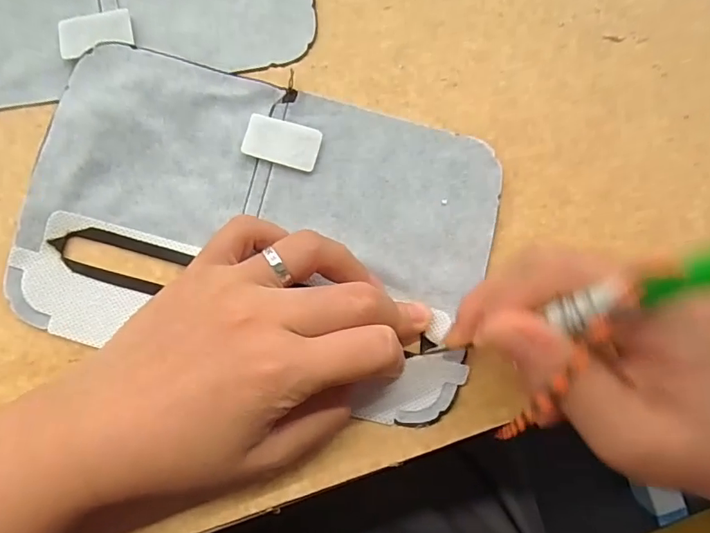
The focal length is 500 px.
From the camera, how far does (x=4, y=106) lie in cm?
21.0

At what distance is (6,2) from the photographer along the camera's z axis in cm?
21.3

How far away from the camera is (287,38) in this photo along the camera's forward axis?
0.752ft

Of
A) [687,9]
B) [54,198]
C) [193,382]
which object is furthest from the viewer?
[687,9]

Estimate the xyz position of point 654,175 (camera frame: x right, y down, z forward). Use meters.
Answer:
(0.135, -0.041, 0.242)

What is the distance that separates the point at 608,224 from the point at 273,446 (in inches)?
6.80

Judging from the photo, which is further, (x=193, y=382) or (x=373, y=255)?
(x=373, y=255)

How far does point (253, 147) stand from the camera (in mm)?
216

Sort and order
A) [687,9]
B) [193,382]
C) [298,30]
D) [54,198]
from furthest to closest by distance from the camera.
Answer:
[687,9], [298,30], [54,198], [193,382]

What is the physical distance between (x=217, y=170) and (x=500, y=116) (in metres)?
0.130

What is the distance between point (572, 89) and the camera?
0.244m

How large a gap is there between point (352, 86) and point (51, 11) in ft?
0.455

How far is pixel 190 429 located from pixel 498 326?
0.105 meters

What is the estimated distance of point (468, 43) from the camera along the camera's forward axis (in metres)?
0.240

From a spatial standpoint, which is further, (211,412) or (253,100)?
(253,100)

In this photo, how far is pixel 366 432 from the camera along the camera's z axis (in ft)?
0.700

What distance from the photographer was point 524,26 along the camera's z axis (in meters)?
0.244

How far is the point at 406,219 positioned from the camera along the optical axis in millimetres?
226

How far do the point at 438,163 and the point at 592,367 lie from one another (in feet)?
0.356

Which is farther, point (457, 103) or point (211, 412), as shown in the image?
point (457, 103)

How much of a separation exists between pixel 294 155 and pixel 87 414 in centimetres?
12.9

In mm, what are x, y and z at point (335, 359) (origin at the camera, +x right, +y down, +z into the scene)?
(-7, 32, 172)

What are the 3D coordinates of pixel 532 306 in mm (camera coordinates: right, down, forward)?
(56, 13, 166)
